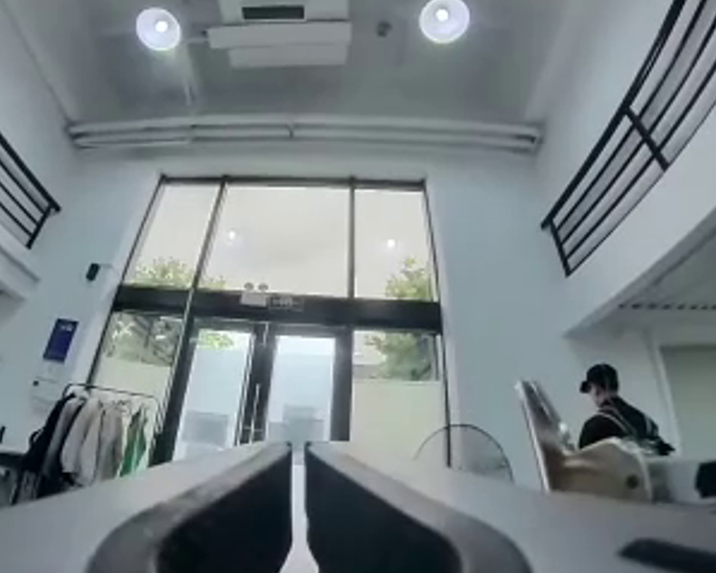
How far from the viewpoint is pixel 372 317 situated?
11.794 ft

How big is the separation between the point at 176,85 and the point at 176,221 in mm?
2183

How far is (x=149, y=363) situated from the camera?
3.203m

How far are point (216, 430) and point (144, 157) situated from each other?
370.3cm

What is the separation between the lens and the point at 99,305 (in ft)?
10.325

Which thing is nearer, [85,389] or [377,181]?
[85,389]

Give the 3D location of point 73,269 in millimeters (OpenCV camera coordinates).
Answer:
(-3176, -144, 3269)

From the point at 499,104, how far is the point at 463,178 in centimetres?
151.4

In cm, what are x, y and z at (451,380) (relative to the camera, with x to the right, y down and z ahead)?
(84.3, 83.5, 322.7)

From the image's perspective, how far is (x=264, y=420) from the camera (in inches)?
121.57

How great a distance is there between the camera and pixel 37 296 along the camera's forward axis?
3.058 meters

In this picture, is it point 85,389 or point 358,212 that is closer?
point 85,389

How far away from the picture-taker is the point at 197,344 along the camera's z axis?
3.349 metres

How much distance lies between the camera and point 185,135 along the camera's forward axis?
391.1 centimetres

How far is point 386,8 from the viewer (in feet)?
12.276

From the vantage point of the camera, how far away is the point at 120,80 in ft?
13.362

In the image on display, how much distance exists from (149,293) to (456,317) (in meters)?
3.176

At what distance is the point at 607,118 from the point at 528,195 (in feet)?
4.664

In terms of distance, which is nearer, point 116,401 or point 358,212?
point 116,401

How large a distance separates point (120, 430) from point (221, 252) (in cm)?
213.4

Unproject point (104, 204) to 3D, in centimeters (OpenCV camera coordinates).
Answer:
(-315.7, -100.4, 373.6)
